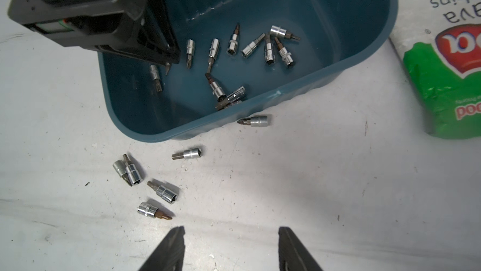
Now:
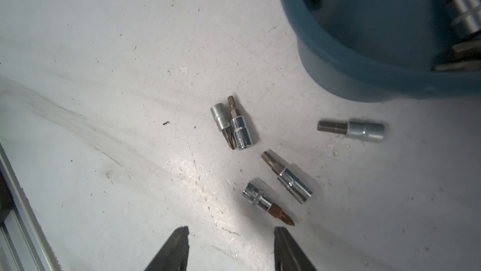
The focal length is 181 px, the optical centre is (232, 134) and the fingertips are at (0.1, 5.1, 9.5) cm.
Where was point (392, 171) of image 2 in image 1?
[212, 169]
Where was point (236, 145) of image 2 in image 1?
[131, 183]
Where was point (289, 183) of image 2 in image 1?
[162, 194]
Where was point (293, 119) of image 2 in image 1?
[162, 157]
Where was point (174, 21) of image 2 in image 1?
[84, 116]
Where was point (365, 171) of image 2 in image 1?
[201, 174]
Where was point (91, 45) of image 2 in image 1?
[23, 144]
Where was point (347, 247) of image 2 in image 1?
[201, 220]
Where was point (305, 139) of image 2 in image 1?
[170, 166]
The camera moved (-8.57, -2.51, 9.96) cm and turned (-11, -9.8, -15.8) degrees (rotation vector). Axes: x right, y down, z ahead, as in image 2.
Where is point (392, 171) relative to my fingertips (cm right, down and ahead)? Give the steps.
Match in image 1: (212, 169)
Lens distortion: small
Without the rotation = (212, 169) rotated by (11, 9.8, 15.8) degrees = (239, 132)
Shift in x = 239 - 392 = -153 px
Pixels from centre = 239 - 232 = 7 px
Depth = (focal length · move right - pixels from centre · move ahead) / shift = (181 · (-8.57) - 7 · 9.96) / (-153) = (-1551.17 - 69.72) / (-153) = -1620.89 / (-153) = 10.6 cm
Right of the camera ≈ 9.4 cm
Down from the camera ≈ 2.0 cm
From the fingertips = (right, down, depth) - fingertips = (9.4, 2.0, 10.6) - (0.1, 5.1, 9.5) = (9.3, -3.1, 1.1) cm
If I closed now, would that point be between the fingertips? no
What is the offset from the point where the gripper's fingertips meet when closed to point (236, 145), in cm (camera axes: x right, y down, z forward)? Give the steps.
Match in image 1: (131, 183)
Lens distortion: small
Without the rotation = (131, 183) rotated by (11, 9.8, 15.8) degrees = (166, 123)
Shift in x = 166 - 236 = -70 px
Pixels from centre = 166 - 232 = -66 px
Depth = (focal length · move right - pixels from centre · move ahead) / shift = (181 · (-8.57) - (-66) · 9.96) / (-70) = (-1551.17 - (-657.36)) / (-70) = -893.81 / (-70) = 12.8 cm
Right of the camera = (x - centre x) · depth / focal length = (236 - 232) · 12.8 / 181 = 0.3 cm
Down from the camera = (y - centre y) · depth / focal length = (145 - 134) · 12.8 / 181 = 0.8 cm
From the fingertips = (right, down, depth) - fingertips = (0.3, 0.8, 12.8) - (0.1, 5.1, 9.5) = (0.2, -4.3, 3.3) cm
If I closed now, would that point be between the fingertips? no
